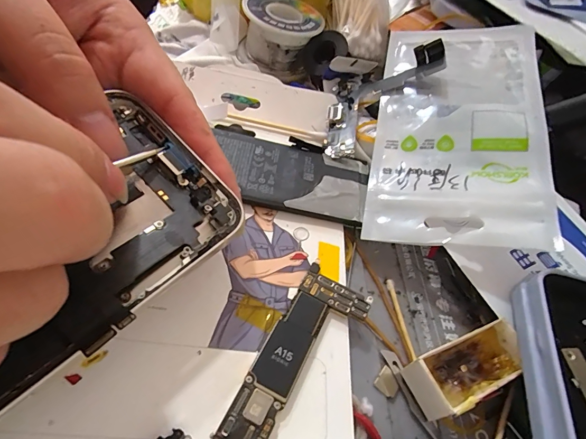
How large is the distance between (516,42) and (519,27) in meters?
0.013

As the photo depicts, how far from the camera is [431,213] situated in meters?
0.156

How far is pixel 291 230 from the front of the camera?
159 millimetres

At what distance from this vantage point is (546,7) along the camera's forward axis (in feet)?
0.721

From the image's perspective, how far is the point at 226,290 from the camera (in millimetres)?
136

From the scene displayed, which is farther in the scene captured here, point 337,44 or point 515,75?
point 337,44

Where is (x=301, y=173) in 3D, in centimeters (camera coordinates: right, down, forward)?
(0.5, -2.3, 17.6)

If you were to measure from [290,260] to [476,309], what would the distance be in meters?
0.094

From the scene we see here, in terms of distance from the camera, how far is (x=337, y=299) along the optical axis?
13.7cm

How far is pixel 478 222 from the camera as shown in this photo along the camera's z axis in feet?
0.480

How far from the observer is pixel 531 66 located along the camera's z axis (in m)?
0.188

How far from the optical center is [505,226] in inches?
5.62

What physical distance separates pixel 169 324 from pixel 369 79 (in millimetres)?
175

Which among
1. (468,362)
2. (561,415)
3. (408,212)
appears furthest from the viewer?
(408,212)

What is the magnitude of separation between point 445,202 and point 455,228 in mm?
15

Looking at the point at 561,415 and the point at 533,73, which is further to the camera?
the point at 533,73

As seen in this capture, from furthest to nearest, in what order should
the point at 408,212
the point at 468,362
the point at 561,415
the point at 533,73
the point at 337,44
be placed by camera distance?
the point at 337,44 → the point at 533,73 → the point at 408,212 → the point at 468,362 → the point at 561,415

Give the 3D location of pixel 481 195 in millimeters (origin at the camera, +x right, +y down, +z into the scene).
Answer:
(85, -10, 154)

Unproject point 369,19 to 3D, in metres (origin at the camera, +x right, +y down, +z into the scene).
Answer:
(0.053, -0.137, 0.248)

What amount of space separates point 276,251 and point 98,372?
79mm

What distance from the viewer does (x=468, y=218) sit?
0.149m

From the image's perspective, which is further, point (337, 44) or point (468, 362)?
point (337, 44)

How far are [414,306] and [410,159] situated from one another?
0.075 meters
